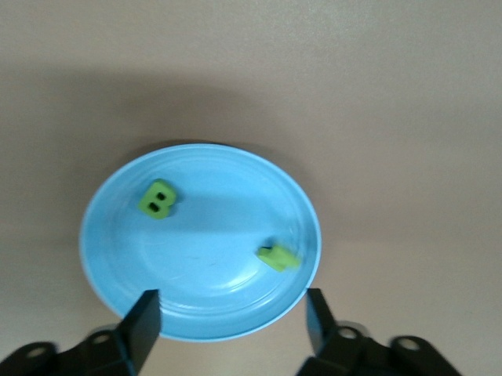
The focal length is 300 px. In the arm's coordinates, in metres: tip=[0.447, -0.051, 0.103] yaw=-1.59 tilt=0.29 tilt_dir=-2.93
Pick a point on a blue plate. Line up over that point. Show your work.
Blue plate: at (239, 205)
Going straight down, the gripper lands at: (230, 209)
Offset right in the image ≈ 0.008 m
Offset up in the image ≈ 0.004 m
Image right, in the arm's axes = (cos(yaw), sin(yaw)) = (cos(-1.59), sin(-1.59)) = (-0.019, -1.000)
Image up, in the arm's axes = (-sin(yaw), cos(yaw)) = (1.000, -0.019)
Move = offset right · image right + offset up · image up = 0.008 · (-0.019, -1.000) + 0.004 · (1.000, -0.019) = (0.004, -0.008) m
Target = tip + move = (0.447, -0.051) + (0.004, -0.008) = (0.451, -0.059) m
Distance to move = √(0.004² + (-0.008)²) = 0.009 m
Lined up to begin with (within 0.02 m)? 0.009 < 0.02, so yes
